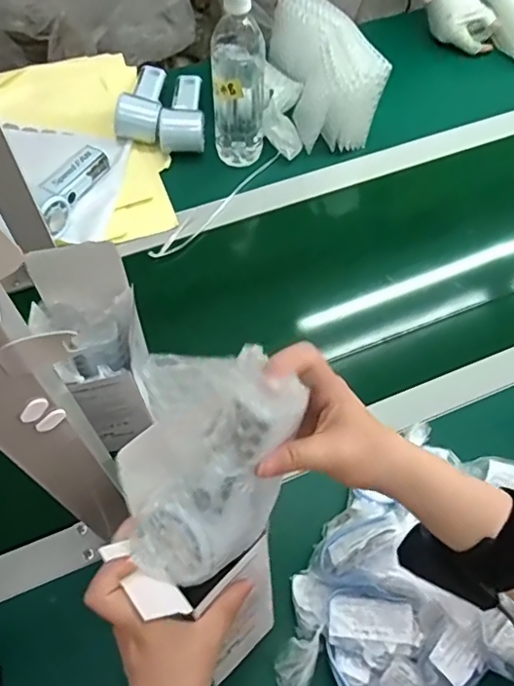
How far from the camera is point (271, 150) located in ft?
2.604

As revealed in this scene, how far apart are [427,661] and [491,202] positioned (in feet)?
2.429

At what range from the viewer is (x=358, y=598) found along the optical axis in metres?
0.478

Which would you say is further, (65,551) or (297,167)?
(297,167)

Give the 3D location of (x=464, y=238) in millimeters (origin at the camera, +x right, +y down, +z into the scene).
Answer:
(387, -195, 1042)

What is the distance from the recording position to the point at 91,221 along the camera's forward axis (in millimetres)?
723

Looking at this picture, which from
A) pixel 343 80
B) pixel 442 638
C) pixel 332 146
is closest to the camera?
pixel 442 638

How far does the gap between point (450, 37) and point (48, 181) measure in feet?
2.257

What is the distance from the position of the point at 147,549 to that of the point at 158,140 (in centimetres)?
60.1

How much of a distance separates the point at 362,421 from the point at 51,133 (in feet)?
2.194

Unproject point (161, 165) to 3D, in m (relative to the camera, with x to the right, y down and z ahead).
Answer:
(-0.135, -0.250, 0.790)

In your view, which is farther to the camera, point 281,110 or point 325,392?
point 281,110

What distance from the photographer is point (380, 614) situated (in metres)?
0.469

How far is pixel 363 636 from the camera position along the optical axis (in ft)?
1.520

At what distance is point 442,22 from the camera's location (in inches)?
36.26

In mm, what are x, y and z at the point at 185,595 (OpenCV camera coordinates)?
(-46, 162, 350)

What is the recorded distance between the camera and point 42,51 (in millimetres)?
1583

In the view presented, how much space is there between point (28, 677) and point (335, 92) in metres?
0.737

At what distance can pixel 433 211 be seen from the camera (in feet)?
3.418

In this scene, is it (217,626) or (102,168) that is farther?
(102,168)

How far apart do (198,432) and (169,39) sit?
4.427 feet

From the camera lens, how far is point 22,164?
730 millimetres

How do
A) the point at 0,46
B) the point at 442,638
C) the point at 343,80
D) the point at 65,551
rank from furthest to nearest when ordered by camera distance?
the point at 0,46
the point at 343,80
the point at 65,551
the point at 442,638
